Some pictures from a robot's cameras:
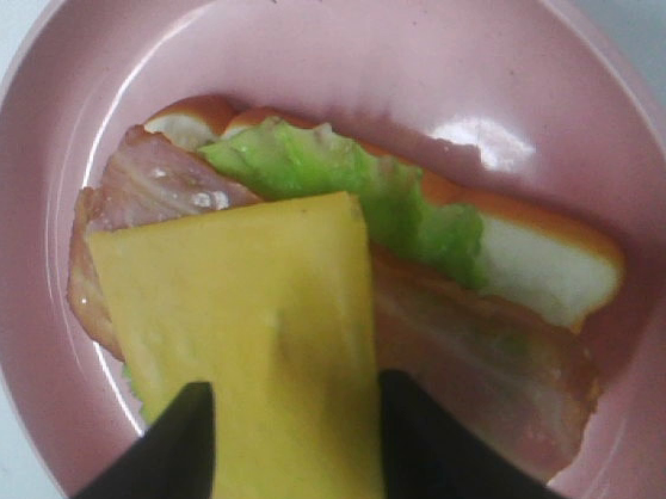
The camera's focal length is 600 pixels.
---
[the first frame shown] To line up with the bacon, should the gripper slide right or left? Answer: right
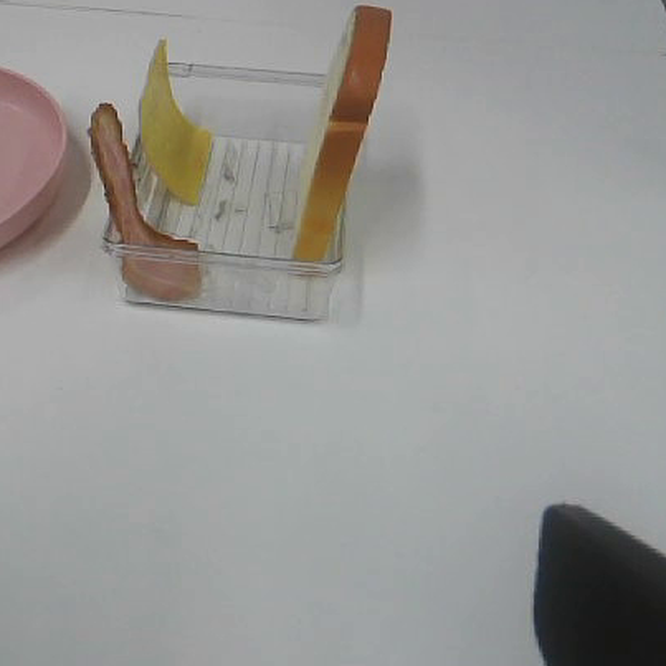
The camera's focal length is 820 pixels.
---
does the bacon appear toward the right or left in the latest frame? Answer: left
